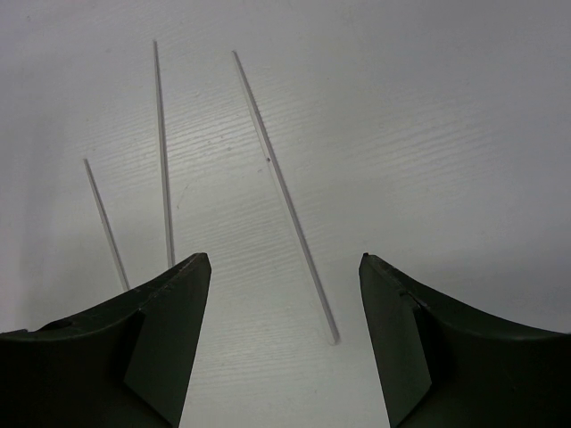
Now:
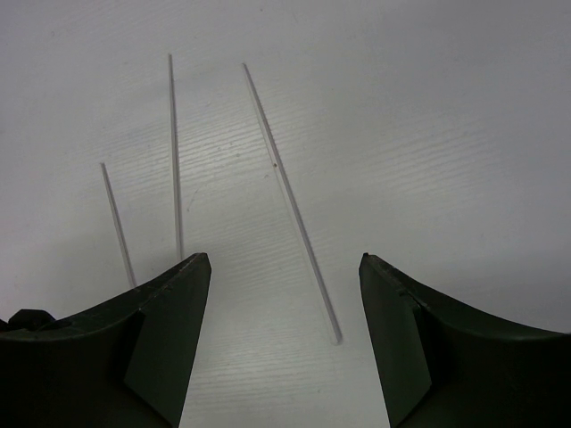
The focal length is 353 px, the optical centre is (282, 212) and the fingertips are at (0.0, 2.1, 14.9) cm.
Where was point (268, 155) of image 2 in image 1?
[261, 149]
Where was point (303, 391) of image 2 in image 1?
[300, 392]
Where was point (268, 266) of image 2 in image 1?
[262, 264]
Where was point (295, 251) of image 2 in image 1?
[291, 249]
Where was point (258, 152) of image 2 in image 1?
[250, 146]
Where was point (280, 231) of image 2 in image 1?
[275, 228]
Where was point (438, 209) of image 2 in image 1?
[439, 205]
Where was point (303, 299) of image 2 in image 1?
[299, 298]
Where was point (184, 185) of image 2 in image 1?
[173, 180]
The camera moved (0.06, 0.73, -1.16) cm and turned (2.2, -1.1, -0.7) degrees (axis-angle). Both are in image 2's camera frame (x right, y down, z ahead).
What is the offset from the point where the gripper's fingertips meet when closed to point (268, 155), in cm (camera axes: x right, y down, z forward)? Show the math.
In image 1: (261, 149)
Lens distortion: small
With the camera's turn undone = (261, 149) rotated by (-2.2, 1.1, 0.7) degrees = (269, 163)
Parallax in y = 163 - 155 = 8 px, too small to triangulate
Depth by eye ≈ 27.7 cm
Right of the camera = (x - centre x) · depth / focal length = (268 - 282) · 27.7 / 353 = -1.1 cm
Down from the camera = (y - centre y) · depth / focal length = (155 - 212) · 27.7 / 353 = -4.5 cm
Offset = (right, down, depth) - fingertips = (-1.1, -4.5, 27.7) - (0.0, 2.1, 14.9) = (-1.1, -6.6, 12.8) cm
Between the fingers? no
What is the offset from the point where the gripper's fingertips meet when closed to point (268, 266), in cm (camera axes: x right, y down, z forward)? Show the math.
In image 1: (262, 264)
Lens distortion: small
With the camera's turn undone = (262, 264) rotated by (-2.2, 1.1, 0.7) degrees = (268, 278)
Parallax in y = 278 - 266 = 12 px
Pixels from centre = 278 - 212 = 66 px
Depth = (focal length · move down - pixels from centre · move ahead) / parallax = (353 · 0.73 - 66 · (-1.16)) / 12 = (257.69 - (-76.56)) / 12 = 334.25 / 12 = 27.9 cm
Right of the camera = (x - centre x) · depth / focal length = (268 - 282) · 27.9 / 353 = -1.1 cm
Down from the camera = (y - centre y) · depth / focal length = (266 - 212) · 27.9 / 353 = 4.3 cm
Offset = (right, down, depth) - fingertips = (-1.1, 4.3, 27.9) - (0.0, 2.1, 14.9) = (-1.1, 2.2, 13.0) cm
Between the fingers? no
